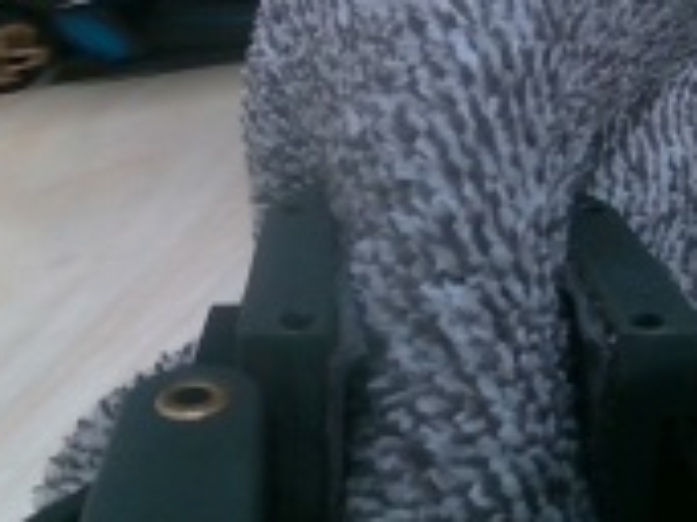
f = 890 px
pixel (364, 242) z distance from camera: 8.6 cm
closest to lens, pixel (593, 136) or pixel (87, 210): Pixel (593, 136)
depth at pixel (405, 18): 8.8 cm
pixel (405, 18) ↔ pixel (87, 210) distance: 9.4 cm
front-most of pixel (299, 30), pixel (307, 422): Pixel (307, 422)
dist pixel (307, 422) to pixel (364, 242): 2.0 cm
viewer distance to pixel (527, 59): 8.7 cm
